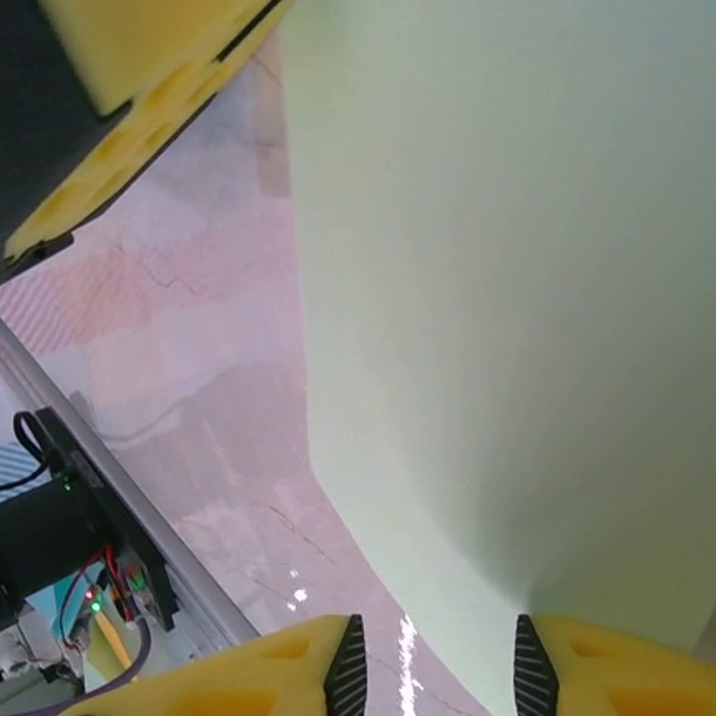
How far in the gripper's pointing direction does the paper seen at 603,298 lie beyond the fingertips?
Still 7 mm.
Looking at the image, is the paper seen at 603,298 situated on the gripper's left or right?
Pretty sure it's right.
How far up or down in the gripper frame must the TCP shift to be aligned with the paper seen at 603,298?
It's 49 mm up.
